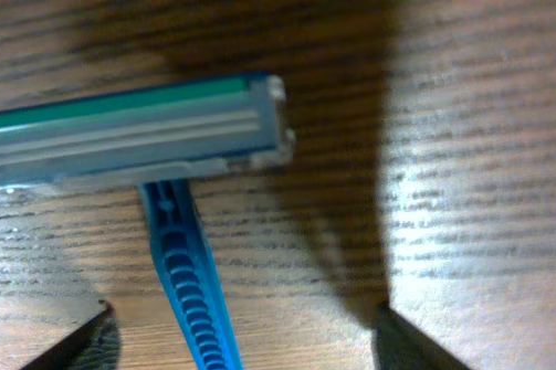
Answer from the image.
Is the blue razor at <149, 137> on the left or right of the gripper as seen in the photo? Left.
